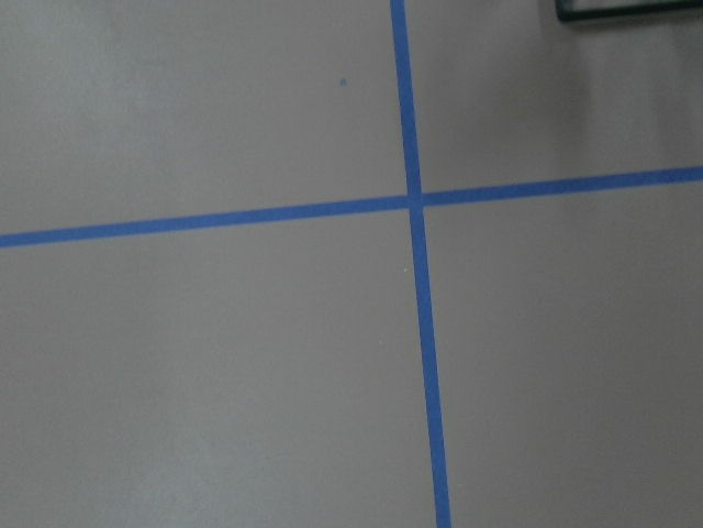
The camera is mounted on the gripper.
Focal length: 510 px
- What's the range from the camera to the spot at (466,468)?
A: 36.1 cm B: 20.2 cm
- A
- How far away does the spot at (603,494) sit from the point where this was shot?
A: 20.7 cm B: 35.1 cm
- B
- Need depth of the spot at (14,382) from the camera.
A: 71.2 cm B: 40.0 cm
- B
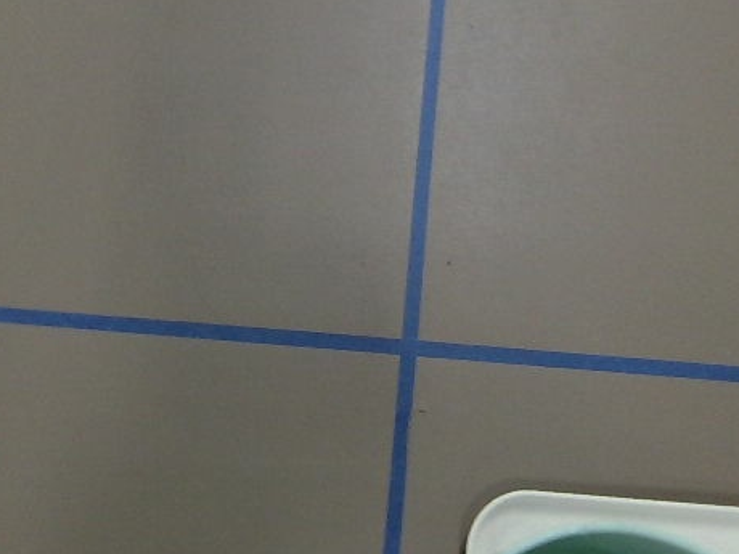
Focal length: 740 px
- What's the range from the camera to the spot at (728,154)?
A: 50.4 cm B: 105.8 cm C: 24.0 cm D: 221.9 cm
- A
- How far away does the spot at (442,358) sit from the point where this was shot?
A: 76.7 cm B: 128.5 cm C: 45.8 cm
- C
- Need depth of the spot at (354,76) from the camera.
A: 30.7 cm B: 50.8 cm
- B
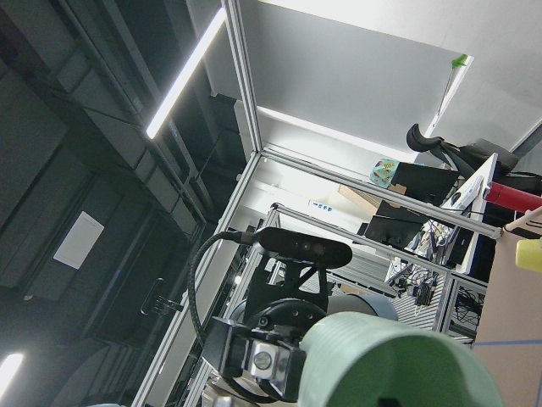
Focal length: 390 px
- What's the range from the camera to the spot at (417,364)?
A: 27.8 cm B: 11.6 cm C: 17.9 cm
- C
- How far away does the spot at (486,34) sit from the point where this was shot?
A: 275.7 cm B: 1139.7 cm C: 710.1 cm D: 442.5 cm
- A
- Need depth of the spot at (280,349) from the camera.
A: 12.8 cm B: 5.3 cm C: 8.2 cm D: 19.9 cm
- D
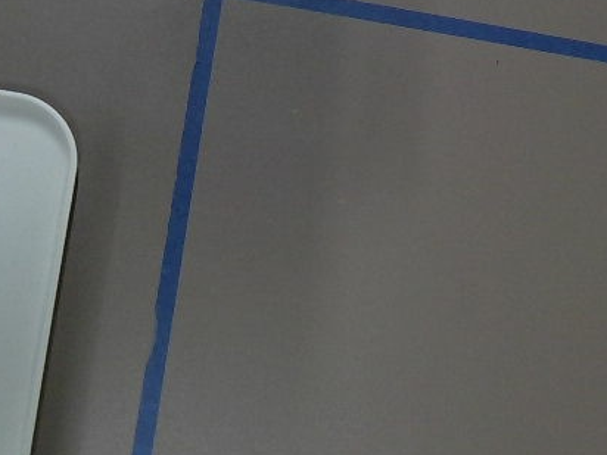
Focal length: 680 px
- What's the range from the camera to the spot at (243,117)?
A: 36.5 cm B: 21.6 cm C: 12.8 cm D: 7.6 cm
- A
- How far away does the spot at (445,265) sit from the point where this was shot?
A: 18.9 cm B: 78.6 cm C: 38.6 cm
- C
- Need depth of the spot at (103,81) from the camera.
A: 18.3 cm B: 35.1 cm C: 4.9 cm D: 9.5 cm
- B
